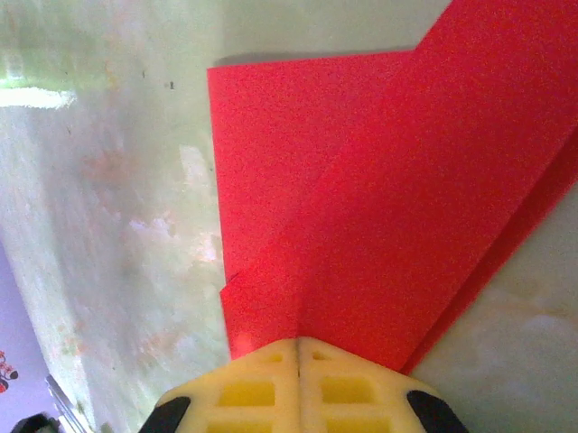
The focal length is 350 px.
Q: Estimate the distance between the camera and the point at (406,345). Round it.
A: ~7 cm.
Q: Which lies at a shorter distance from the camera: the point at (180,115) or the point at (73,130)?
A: The point at (180,115).
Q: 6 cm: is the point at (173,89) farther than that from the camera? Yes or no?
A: Yes.
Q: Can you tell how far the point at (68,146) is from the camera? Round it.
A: ~19 cm.
